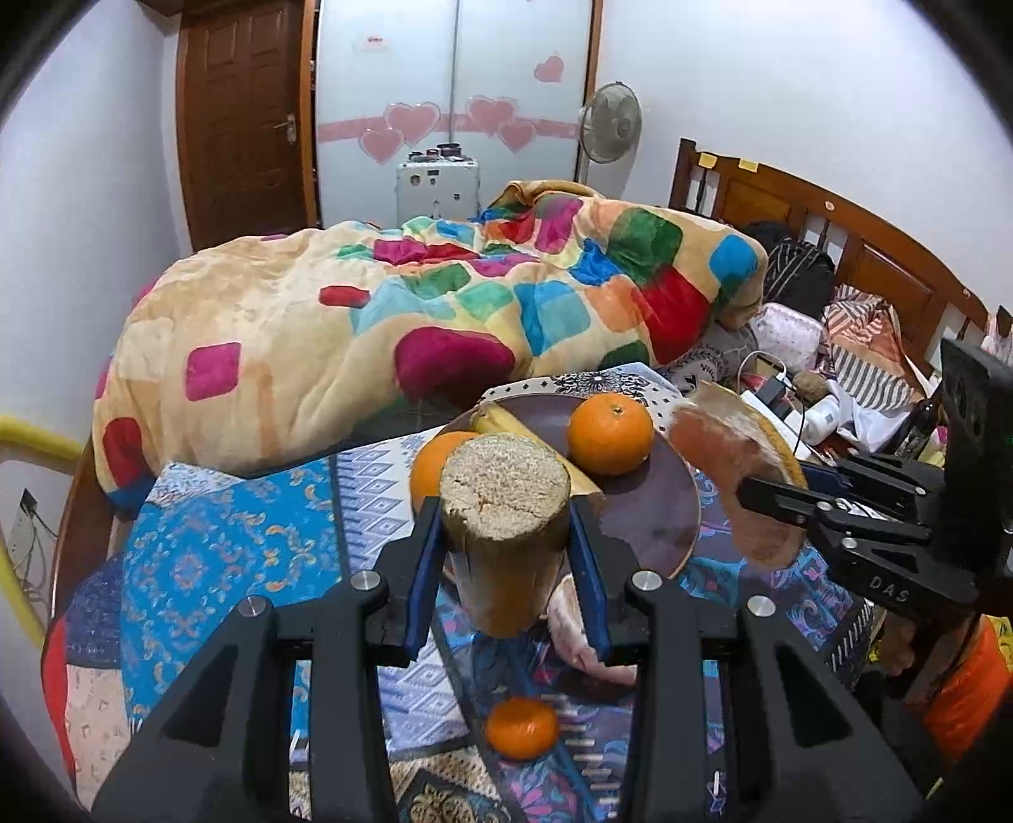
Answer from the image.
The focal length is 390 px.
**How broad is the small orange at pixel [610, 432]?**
0.062 m

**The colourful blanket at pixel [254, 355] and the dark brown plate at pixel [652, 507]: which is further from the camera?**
The colourful blanket

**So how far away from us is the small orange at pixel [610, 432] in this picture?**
0.256 m

